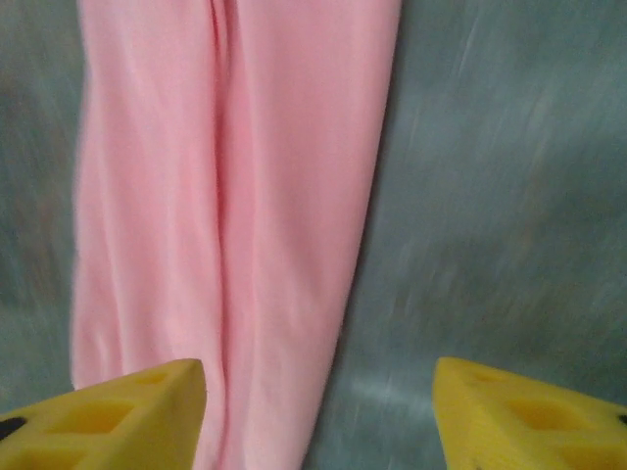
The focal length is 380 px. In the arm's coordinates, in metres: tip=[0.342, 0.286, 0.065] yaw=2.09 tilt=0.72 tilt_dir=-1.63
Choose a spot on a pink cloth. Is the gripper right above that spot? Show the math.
Pink cloth: at (233, 112)
Going straight down, the gripper lands at: (390, 331)
Error right in the image ≈ -0.067 m
Error up in the image ≈ 0.078 m
Image right, in the arm's axes = (cos(yaw), sin(yaw)) = (cos(2.09), sin(2.09)) = (-0.496, 0.868)
Image up, in the arm's axes = (-sin(yaw), cos(yaw)) = (-0.868, -0.496)
Move = error right × image right + error up × image up = -0.067 × (-0.496, 0.868) + 0.078 × (-0.868, -0.496) = (-0.034, -0.097) m
Target = tip + move = (0.342, 0.286) + (-0.034, -0.097) = (0.308, 0.189) m
Length of the move = √((-0.034)² + (-0.097)²) = 0.103 m
Lined up (within 0.02 m)? 0.103 ≥ 0.02, so no
